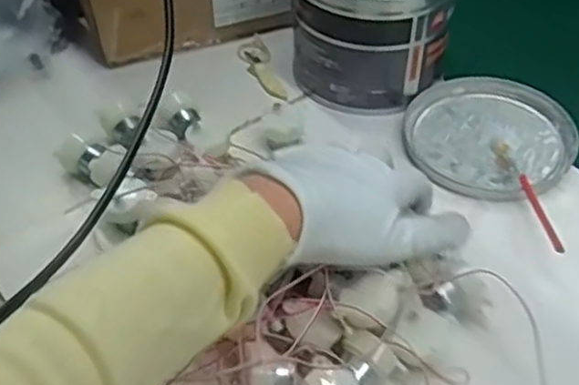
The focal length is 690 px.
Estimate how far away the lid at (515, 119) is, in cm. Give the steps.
Edges: (403, 139), (578, 139)
True size ≈ 13.9 cm
Size in the image = 578 − 403 = 175 px
Depth = focal length × true size / size in the image = 690 × 13.9 / 175 = 54.8 cm
